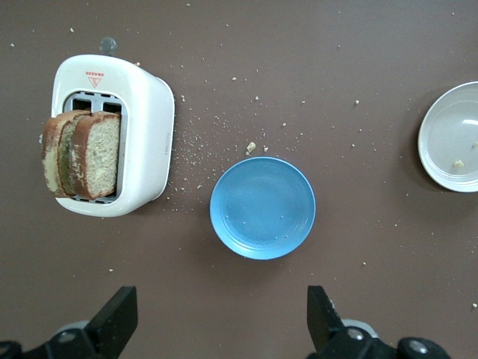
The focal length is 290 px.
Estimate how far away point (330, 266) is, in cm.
58.2
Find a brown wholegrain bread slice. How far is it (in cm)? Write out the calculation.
Location: (60, 126)
Edge pixels: (53, 193), (68, 111)
Apparent size = sqrt((68 - 53)^2 + (193 - 111)^2) = 83 px
Real size ≈ 10.1 cm
Distance = focal length * real size / apparent size = 290 * 10.1 / 83 = 35.3 cm
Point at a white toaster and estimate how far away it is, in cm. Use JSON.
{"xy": [98, 82], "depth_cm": 37.9}
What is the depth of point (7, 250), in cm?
58.9
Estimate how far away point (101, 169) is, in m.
0.367
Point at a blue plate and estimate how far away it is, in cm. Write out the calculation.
Location: (263, 201)
Edge pixels: (210, 208), (315, 208)
Apparent size = 315 - 210 = 105 px
Real size ≈ 19.7 cm
Distance = focal length * real size / apparent size = 290 * 19.7 / 105 = 54.4 cm
